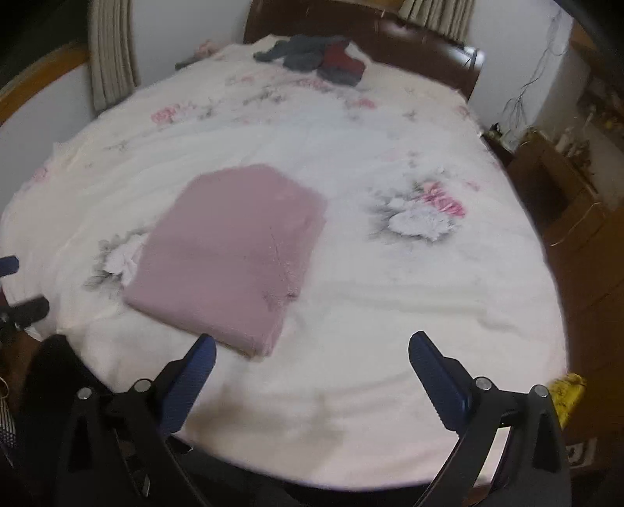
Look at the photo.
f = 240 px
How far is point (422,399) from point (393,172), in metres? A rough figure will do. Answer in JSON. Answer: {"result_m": 0.48}
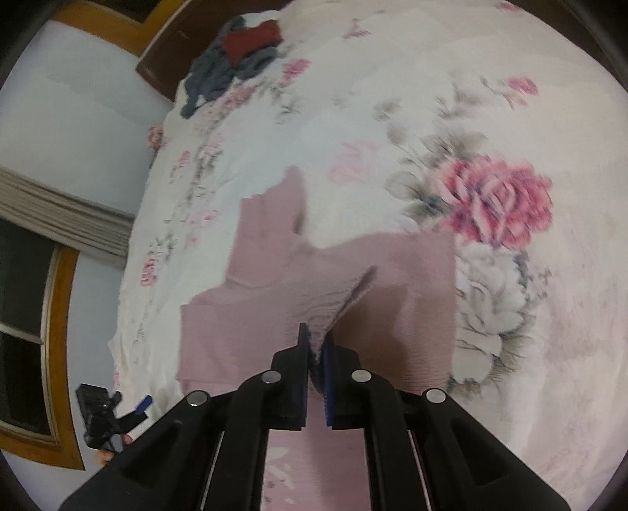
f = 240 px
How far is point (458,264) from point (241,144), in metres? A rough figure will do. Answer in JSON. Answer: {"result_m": 0.53}
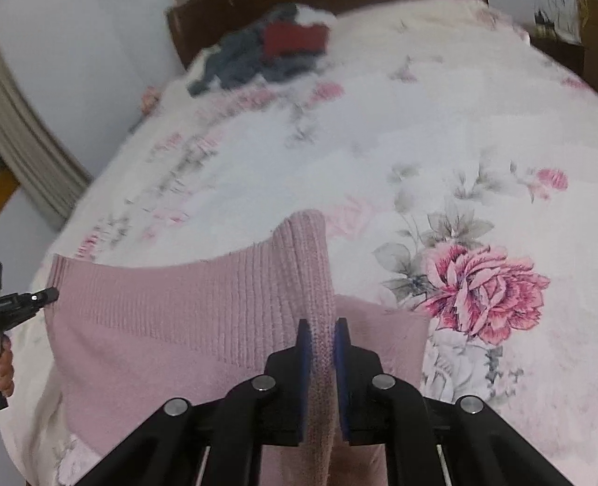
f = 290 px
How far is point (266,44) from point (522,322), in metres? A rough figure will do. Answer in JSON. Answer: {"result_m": 1.17}
